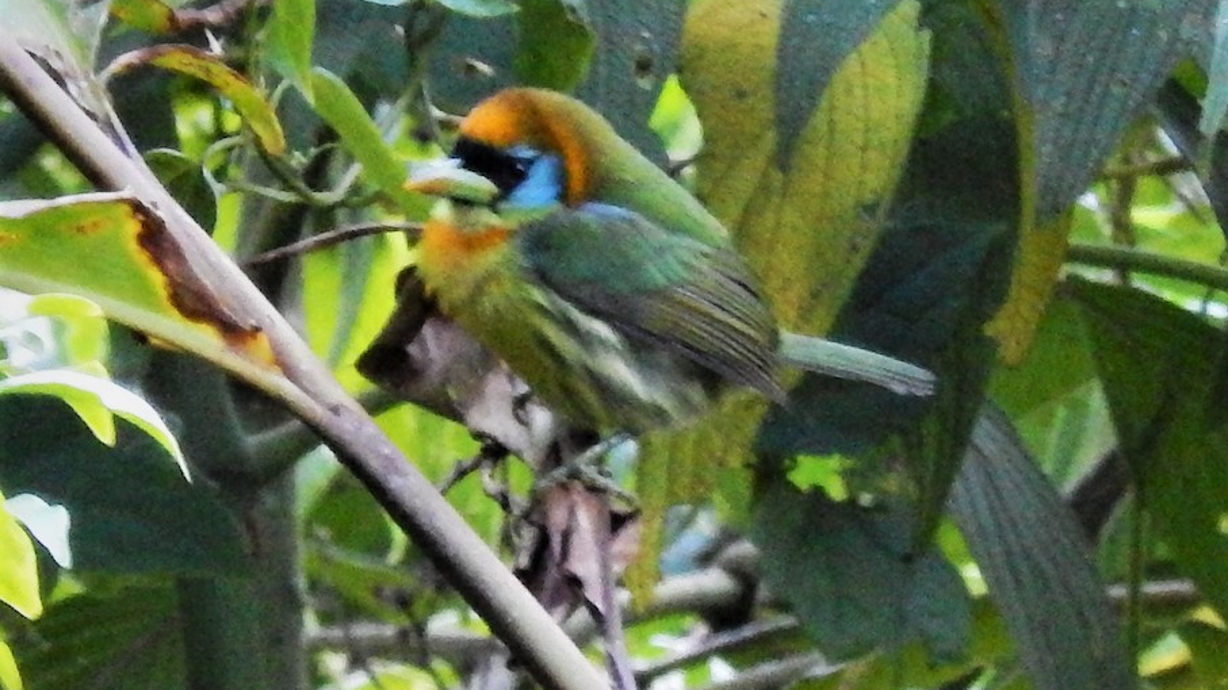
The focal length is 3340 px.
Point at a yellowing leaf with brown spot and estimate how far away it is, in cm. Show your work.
Location: (788, 202)
Edge pixels: (647, 582), (905, 3)
Size in the image = √((905 − 647)² + (582 − 3)²) = 634 px
Real size ≈ 15.7 cm
Distance = focal length × real size ÷ size in the image = 3340 × 15.7 ÷ 634 = 82.7 cm
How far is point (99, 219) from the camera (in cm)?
59.4
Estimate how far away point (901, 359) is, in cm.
87.6
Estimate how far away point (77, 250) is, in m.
0.601
